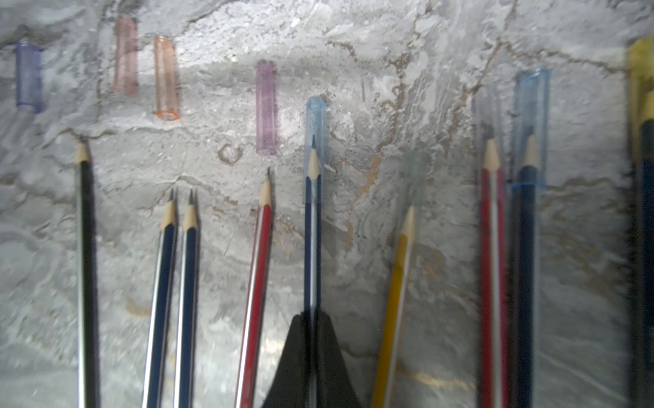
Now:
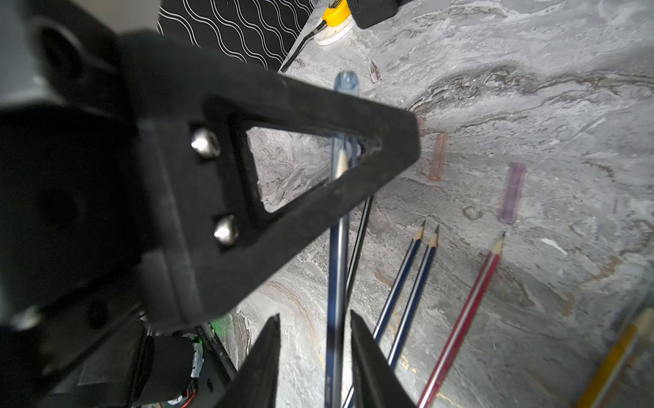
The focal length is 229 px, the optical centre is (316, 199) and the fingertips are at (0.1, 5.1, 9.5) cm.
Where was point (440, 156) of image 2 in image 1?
[170, 76]
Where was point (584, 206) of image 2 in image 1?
[338, 101]
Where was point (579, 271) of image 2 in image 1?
[349, 187]
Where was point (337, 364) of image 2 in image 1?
out of view
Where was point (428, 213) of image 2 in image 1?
[177, 175]
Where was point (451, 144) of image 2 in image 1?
[182, 54]
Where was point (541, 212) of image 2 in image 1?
[301, 124]
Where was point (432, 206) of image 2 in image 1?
[180, 162]
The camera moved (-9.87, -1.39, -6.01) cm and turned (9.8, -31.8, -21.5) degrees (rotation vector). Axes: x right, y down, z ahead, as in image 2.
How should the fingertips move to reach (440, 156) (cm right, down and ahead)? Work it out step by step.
In image 1: (170, 76)
Lens distortion: small
With the camera's turn undone = (170, 76) rotated by (-9.8, 31.8, 21.5) degrees = (352, 119)
Shift in x = 352 - 440 = -88 px
Pixels from centre = 352 - 316 = 36 px
Depth = (focal length × move right - pixels from centre × move ahead) / shift = (229 × (-9.87) - 36 × (-6.01)) / (-88) = (-2260.23 - (-216.36)) / (-88) = -2043.87 / (-88) = 23.2 cm
Right of the camera ≈ 12.6 cm
Down from the camera ≈ -4.1 cm
From the fingertips = (right, down, depth) - fingertips = (12.6, -4.1, 23.2) - (0.1, 5.1, 9.5) = (12.5, -9.2, 13.7) cm
Is that point where the fingertips would close? no
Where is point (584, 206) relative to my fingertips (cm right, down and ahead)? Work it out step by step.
In image 1: (338, 101)
Lens distortion: small
With the camera's turn undone = (338, 101) rotated by (-9.8, 31.8, 21.5) degrees = (521, 169)
Shift in x = 521 - 584 = -63 px
Pixels from centre = 521 - 316 = 205 px
Depth = (focal length × move right - pixels from centre × move ahead) / shift = (229 × (-9.87) - 205 × (-6.01)) / (-63) = (-2260.23 - (-1232.05)) / (-63) = -1028.18 / (-63) = 16.3 cm
Right of the camera = (x - centre x) × depth / focal length = (584 - 316) × 16.3 / 229 = 19.1 cm
Down from the camera = (y - centre y) × depth / focal length = (206 - 199) × 16.3 / 229 = 0.5 cm
From the fingertips = (right, down, depth) - fingertips = (19.1, 0.5, 16.3) - (0.1, 5.1, 9.5) = (19.0, -4.6, 6.8) cm
Is that point where the fingertips would close? no
